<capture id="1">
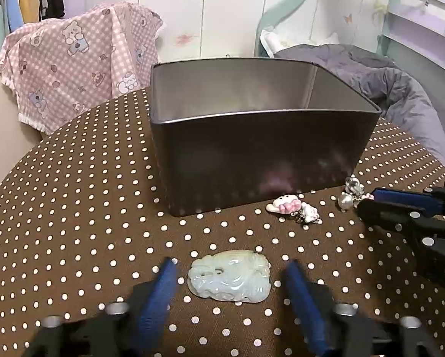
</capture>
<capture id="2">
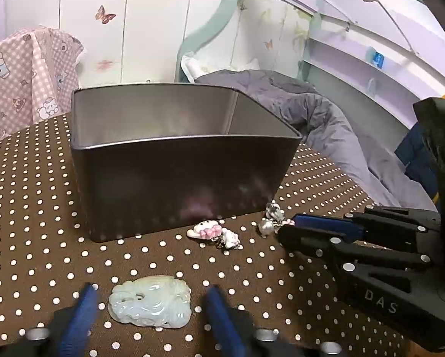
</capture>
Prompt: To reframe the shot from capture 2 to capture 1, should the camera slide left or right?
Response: left

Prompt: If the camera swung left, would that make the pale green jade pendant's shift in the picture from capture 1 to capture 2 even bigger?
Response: no

